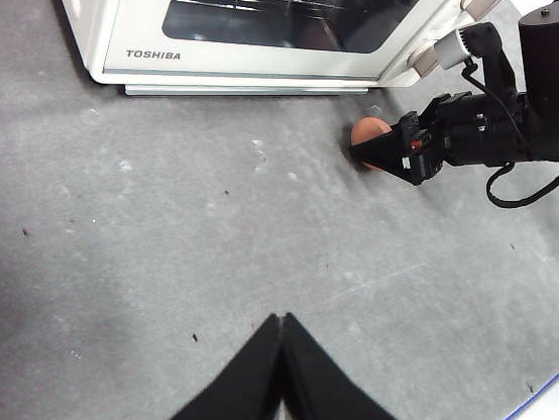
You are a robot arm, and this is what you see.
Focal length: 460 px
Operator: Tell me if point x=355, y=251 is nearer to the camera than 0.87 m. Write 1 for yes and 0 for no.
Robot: 1
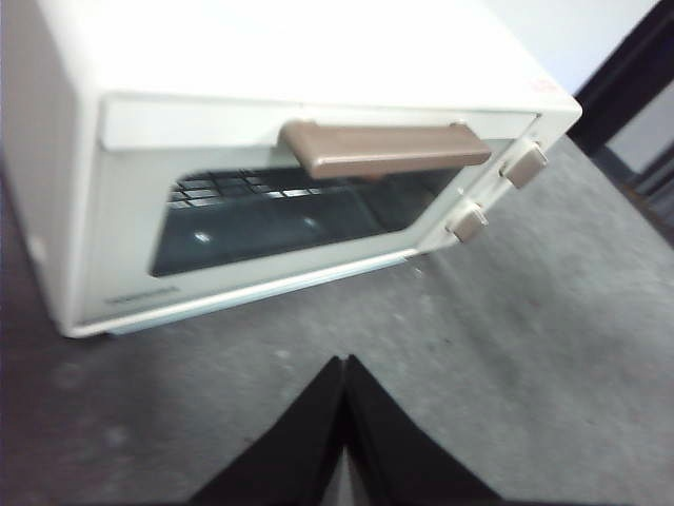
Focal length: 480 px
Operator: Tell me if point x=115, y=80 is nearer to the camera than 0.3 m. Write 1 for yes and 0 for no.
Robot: 1
